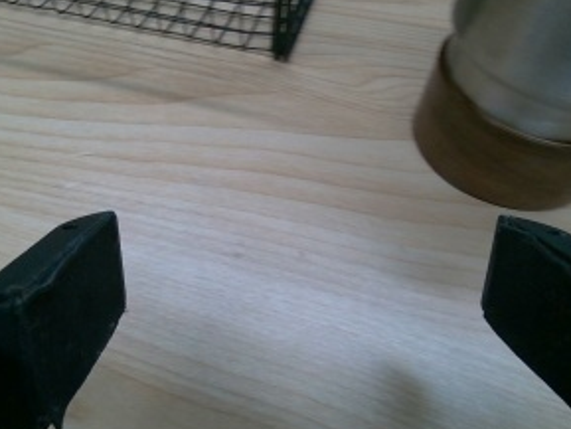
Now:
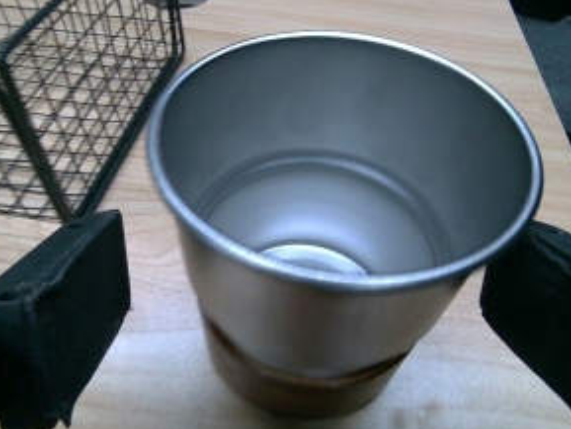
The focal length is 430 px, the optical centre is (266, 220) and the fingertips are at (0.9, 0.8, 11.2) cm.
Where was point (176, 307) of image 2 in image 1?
[387, 124]
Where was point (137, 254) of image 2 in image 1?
[339, 82]
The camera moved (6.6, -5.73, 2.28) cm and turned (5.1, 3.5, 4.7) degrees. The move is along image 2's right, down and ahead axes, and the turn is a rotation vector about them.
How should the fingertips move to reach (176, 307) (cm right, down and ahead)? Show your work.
In image 1: (387, 124)
Lens distortion: small
With the camera's turn undone = (387, 124) rotated by (-5.1, -3.5, -4.7) degrees = (351, 156)
Shift in x = 351 - 176 = 175 px
Pixels from centre = 351 - 266 = 85 px
Depth = (focal length · move right - pixels from centre · move ahead) / shift = (430 · 6.6 - 85 · 2.28) / 175 = (2838 - 193.8) / 175 = 2644.2 / 175 = 15.1 cm
Right of the camera = (x - centre x) · depth / focal length = (176 - 266) · 15.1 / 430 = -3.2 cm
Down from the camera = (y - centre y) · depth / focal length = (307 - 220) · 15.1 / 430 = 3.1 cm
Offset = (right, down, depth) - fingertips = (-3.2, 3.1, 15.1) - (0.9, 0.8, 11.2) = (-4.1, 2.3, 3.9) cm
Between the fingers? no
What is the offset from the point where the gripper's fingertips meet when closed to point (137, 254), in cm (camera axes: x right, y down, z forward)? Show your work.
In image 1: (339, 82)
Lens distortion: small
With the camera's turn undone = (339, 82) rotated by (-5.1, -3.5, -4.7) degrees = (301, 120)
Shift in x = 301 - 137 = 164 px
Pixels from centre = 301 - 266 = 35 px
Depth = (focal length · move right - pixels from centre · move ahead) / shift = (430 · 6.6 - 35 · 2.28) / 164 = (2838 - 79.8) / 164 = 2758.2 / 164 = 16.8 cm
Right of the camera = (x - centre x) · depth / focal length = (137 - 266) · 16.8 / 430 = -5.0 cm
Down from the camera = (y - centre y) · depth / focal length = (254 - 220) · 16.8 / 430 = 1.3 cm
Offset = (right, down, depth) - fingertips = (-5.0, 1.3, 16.8) - (0.9, 0.8, 11.2) = (-5.9, 0.5, 5.6) cm
Between the fingers? no
